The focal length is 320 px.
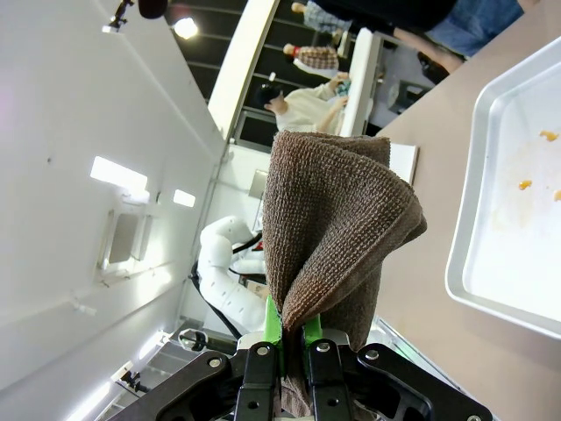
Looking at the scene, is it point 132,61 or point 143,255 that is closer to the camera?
point 132,61

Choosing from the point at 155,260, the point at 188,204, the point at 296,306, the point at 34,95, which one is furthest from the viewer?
the point at 188,204

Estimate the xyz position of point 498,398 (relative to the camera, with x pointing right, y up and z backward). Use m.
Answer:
(0.261, -0.219, -0.276)

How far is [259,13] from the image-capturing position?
5.534m

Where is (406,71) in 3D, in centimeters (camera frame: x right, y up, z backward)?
(138.4, 160.2, -312.2)

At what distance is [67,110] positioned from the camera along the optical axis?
1743 millimetres

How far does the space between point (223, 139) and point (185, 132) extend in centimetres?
188.9

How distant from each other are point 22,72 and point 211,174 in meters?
4.679

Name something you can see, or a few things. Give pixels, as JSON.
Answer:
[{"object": "brown terry cloth", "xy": [333, 228]}]

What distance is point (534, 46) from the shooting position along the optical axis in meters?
0.326

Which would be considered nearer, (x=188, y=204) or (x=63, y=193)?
(x=63, y=193)

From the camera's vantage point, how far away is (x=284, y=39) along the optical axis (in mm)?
5862

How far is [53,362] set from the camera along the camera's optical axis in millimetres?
2038

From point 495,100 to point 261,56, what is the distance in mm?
6313

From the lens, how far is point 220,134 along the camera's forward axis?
5.689 m

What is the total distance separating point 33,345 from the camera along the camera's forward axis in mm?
1766

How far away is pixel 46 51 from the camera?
1.321m

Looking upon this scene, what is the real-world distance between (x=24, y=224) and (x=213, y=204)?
4604 mm
